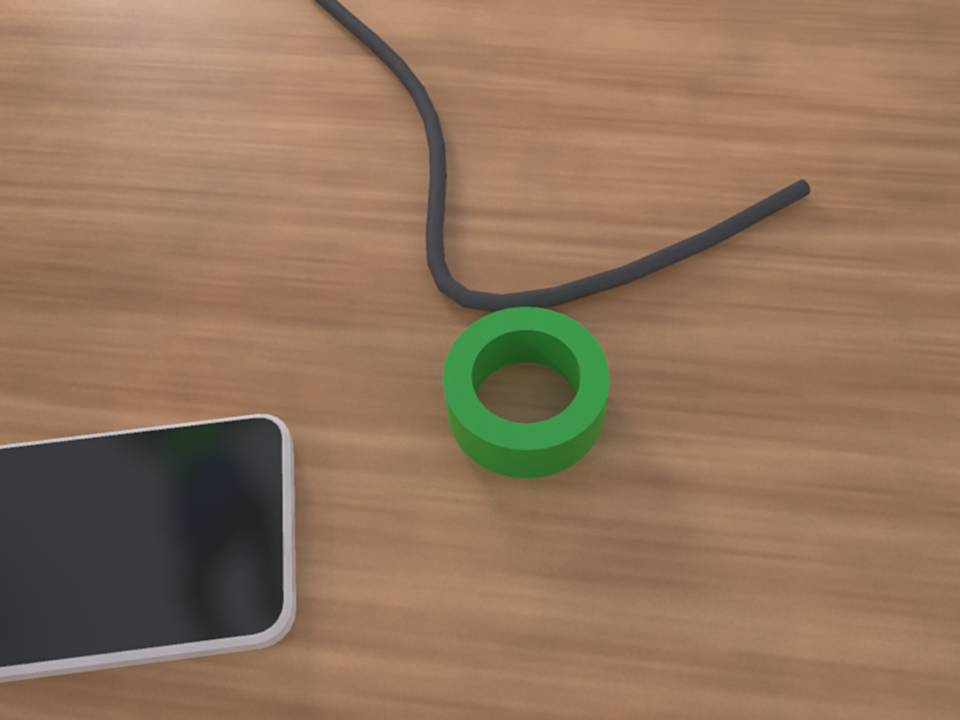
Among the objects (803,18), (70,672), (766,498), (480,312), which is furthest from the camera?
(803,18)

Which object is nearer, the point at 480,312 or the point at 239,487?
the point at 239,487

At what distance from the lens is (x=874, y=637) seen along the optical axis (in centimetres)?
25.1

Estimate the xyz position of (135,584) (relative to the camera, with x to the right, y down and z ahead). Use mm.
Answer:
(-94, 61, 258)

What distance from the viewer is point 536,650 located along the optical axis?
25.3 centimetres

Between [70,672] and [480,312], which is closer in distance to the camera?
[70,672]

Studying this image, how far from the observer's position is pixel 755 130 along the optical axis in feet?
1.149

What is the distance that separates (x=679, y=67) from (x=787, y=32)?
0.049 meters

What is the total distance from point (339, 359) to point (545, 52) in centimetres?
16.0

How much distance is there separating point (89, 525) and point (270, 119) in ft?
0.563

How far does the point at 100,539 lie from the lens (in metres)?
0.265

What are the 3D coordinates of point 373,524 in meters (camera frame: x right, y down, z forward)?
(-0.031, 0.048, 0.273)

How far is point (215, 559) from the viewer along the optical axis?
261 mm

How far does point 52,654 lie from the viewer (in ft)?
0.816

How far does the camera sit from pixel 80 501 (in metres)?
0.272

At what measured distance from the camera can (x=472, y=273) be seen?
32.0cm

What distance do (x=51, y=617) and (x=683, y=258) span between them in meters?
0.220

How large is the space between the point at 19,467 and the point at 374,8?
23.3 centimetres

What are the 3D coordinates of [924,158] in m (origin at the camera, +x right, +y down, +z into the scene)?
(0.160, -0.073, 0.340)

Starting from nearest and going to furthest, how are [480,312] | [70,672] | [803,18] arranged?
[70,672] → [480,312] → [803,18]

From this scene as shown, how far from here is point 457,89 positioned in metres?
0.368

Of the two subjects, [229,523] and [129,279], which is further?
[129,279]

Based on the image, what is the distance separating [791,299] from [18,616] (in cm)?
25.0
